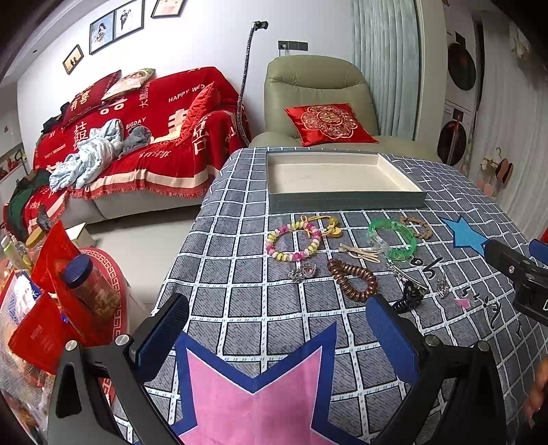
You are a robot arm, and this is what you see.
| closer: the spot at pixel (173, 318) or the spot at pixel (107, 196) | spot at pixel (173, 318) |
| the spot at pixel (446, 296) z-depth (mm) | 186 |
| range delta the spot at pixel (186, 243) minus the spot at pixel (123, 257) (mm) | -755 |
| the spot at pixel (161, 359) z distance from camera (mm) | 69 |
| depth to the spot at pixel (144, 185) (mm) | 941 |
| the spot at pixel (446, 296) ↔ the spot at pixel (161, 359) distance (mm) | 281 |
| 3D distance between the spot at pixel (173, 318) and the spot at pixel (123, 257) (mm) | 1283 |
